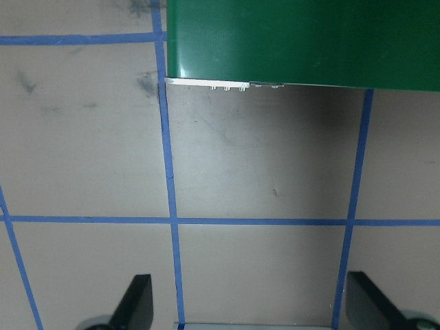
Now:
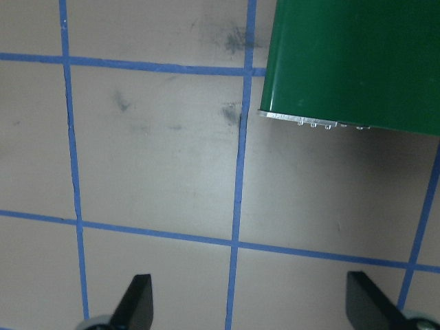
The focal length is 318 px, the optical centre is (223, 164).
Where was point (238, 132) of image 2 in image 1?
[159, 103]
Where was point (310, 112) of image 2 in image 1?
[221, 74]
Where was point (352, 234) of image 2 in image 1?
[289, 198]
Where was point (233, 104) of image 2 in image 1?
[148, 74]
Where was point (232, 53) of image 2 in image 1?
[138, 16]
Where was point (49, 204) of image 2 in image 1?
out of view
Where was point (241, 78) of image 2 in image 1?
[152, 44]
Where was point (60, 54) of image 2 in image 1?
out of view
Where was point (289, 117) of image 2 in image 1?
[199, 82]
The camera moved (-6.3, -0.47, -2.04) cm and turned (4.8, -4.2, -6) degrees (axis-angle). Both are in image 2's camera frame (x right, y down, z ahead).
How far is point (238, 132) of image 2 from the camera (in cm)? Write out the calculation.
Same point in image 1: (159, 103)
Lens distortion: small
Corrected for the turn = (159, 103) rotated by (-4.8, 4.2, 6) degrees = (189, 126)
Parallax in x = 189 - 238 = -49 px
Pixels from centre = 189 - 223 = -34 px
Depth = (focal length * move right - pixels from centre * move ahead) / parallax = (318 * (-6.3) - (-34) * (-2.04)) / (-49) = (-2003.4 - 69.36) / (-49) = -2072.76 / (-49) = 42.3 cm
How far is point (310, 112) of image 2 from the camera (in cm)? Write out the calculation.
Same point in image 1: (221, 74)
Lens distortion: small
Corrected for the turn = (221, 74) rotated by (-4.8, 4.2, 6) degrees = (252, 103)
Parallax in x = 252 - 310 = -58 px
Pixels from centre = 252 - 223 = 29 px
Depth = (focal length * move right - pixels from centre * move ahead) / parallax = (318 * (-6.3) - 29 * (-2.04)) / (-58) = (-2003.4 - (-59.16)) / (-58) = -1944.24 / (-58) = 33.5 cm
